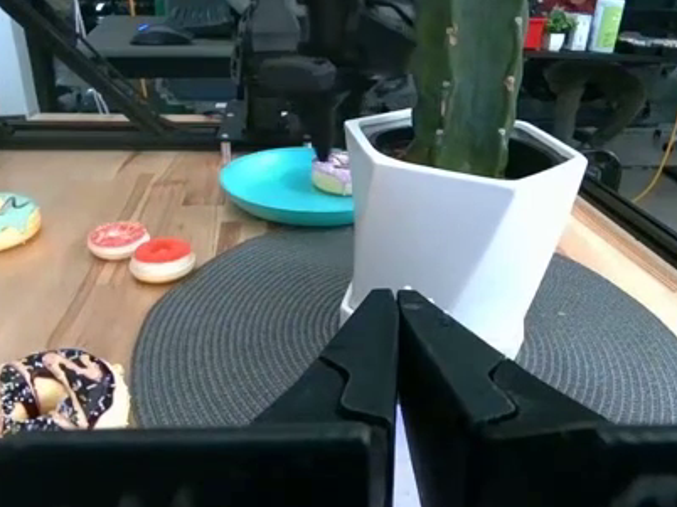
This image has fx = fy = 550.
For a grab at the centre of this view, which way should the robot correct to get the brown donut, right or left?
left
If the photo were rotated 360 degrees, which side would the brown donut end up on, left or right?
left
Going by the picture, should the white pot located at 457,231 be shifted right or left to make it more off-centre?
right
